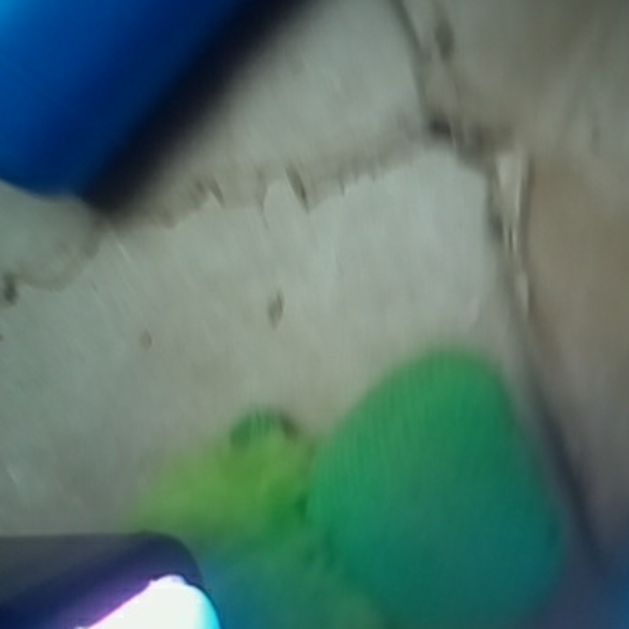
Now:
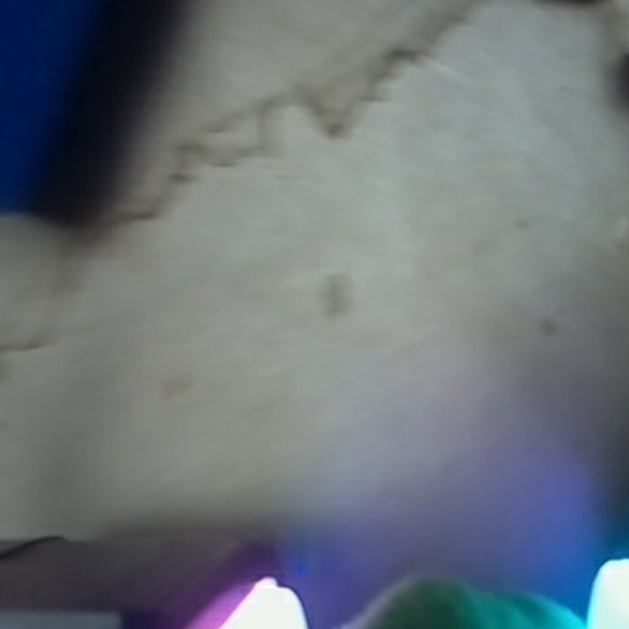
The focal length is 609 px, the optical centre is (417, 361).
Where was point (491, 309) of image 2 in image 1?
[376, 346]
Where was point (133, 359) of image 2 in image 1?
[125, 313]
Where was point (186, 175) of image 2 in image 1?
[198, 200]
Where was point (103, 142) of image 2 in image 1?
[146, 160]
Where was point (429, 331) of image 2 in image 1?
[333, 349]
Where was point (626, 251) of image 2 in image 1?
[469, 332]
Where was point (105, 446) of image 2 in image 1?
[87, 367]
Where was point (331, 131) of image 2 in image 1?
[303, 200]
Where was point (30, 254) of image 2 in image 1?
[69, 220]
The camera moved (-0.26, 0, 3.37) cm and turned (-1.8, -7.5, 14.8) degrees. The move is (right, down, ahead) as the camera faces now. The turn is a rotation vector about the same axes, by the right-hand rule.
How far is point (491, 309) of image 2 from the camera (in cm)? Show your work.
In image 1: (376, 346)
Lens distortion: small
Corrected for the turn = (376, 346) rotated by (1.8, 7.5, -14.8) degrees = (450, 328)
Disparity in x = 450 − 491 = -41 px
Pixels from centre = 450 − 417 = 33 px
Depth = (focal length × move right − pixels from centre × move ahead) ÷ disparity = (609 × (-0.26) − 33 × 3.37) ÷ (-41) = (-158.34 − 111.21) ÷ (-41) = -269.55 ÷ (-41) = 6.6 cm
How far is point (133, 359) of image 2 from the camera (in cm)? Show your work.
In image 1: (125, 313)
Lens distortion: small
Corrected for the turn = (125, 313) rotated by (1.8, 7.5, -14.8) degrees = (212, 359)
Disparity in x = 212 − 133 = 79 px
Pixels from centre = 212 − 417 = -205 px
Depth = (focal length × move right − pixels from centre × move ahead) ÷ disparity = (609 × (-0.26) − (-205) × 3.37) ÷ 79 = (-158.34 − (-690.85)) ÷ 79 = 532.51 ÷ 79 = 6.7 cm
